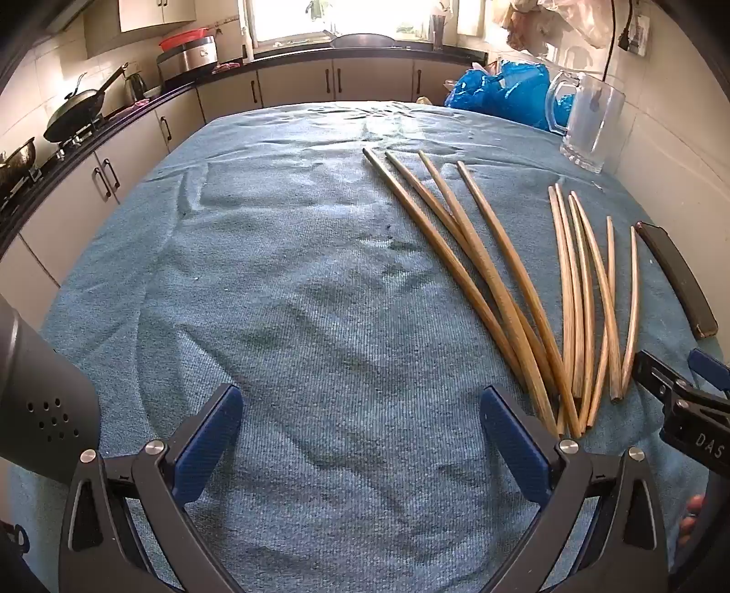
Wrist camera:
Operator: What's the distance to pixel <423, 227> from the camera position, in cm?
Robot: Roughly 17.3 cm.
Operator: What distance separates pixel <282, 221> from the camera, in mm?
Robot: It's about 181 mm away.
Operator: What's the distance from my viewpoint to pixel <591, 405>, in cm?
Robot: 10.1 cm or so.
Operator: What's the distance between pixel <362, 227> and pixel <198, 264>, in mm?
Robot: Straight line: 109 mm.
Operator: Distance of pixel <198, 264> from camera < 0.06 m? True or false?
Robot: false
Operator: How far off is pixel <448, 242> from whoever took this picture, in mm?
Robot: That's 168 mm.
